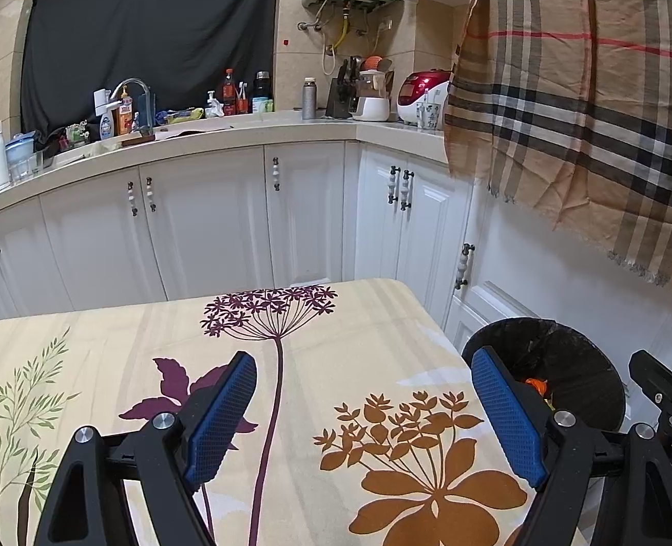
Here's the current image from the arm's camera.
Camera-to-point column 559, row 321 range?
47.4 cm
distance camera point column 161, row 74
114.4 cm
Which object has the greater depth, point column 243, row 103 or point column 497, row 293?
point column 243, row 103
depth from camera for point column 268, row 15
118.2 cm
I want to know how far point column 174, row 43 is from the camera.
108.9 cm
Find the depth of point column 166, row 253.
102.4 cm
